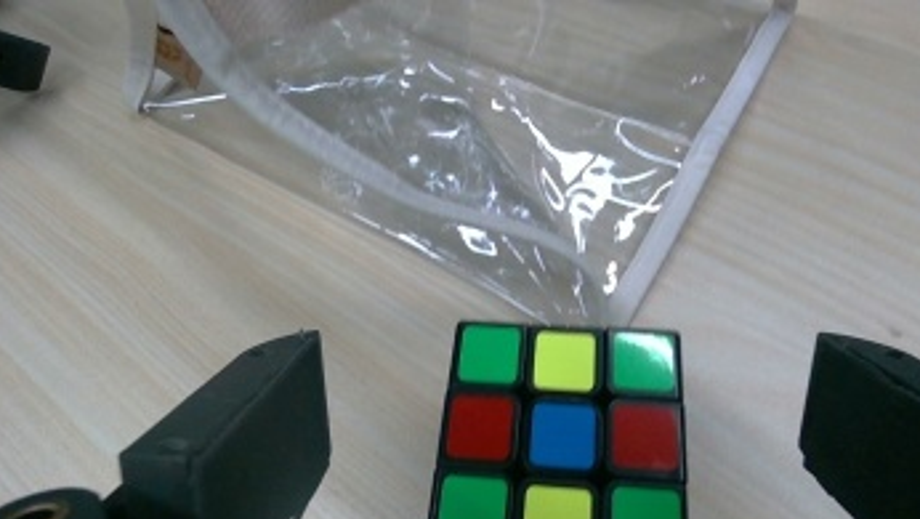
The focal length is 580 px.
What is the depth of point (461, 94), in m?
0.26
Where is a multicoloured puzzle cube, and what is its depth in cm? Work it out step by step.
Location: (557, 491)
Edge pixels: (440, 450), (685, 459)
Size in pixels = √((685 - 440)² + (459 - 450)²) = 245 px
Physical size ≈ 5.5 cm
Depth = focal length × physical size / size in pixels = 580 × 5.5 / 245 = 13.0 cm
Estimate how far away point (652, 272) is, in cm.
21.0
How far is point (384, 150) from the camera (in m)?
0.25
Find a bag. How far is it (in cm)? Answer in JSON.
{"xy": [506, 126], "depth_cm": 24.8}
